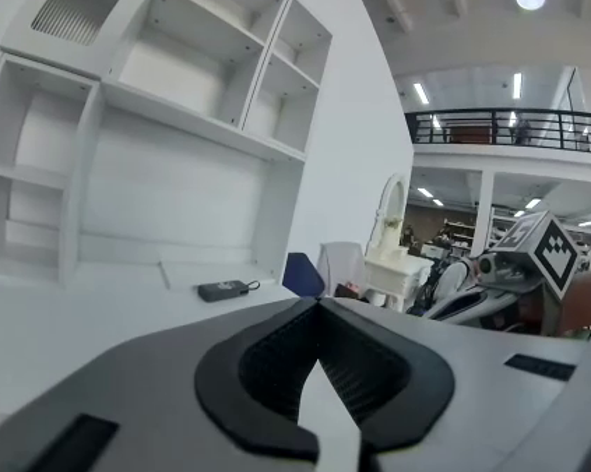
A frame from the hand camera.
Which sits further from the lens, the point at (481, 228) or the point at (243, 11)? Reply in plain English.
It would be the point at (481, 228).
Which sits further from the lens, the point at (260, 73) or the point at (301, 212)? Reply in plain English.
It would be the point at (301, 212).
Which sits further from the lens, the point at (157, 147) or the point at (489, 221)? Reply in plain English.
It would be the point at (489, 221).
